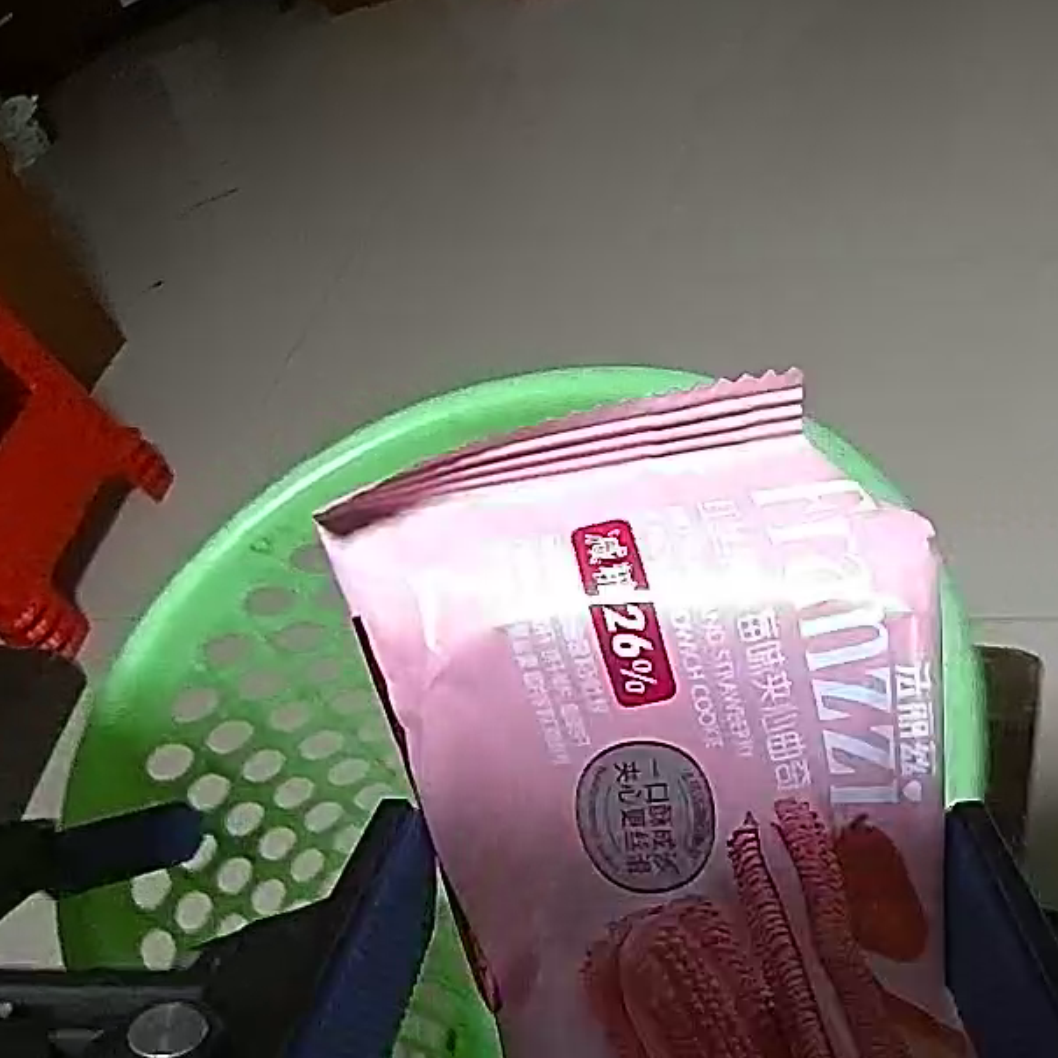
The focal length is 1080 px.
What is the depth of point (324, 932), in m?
0.092
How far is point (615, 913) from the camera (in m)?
0.120
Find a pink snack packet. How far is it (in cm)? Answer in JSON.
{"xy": [727, 885], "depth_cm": 11.9}
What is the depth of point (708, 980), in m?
0.119
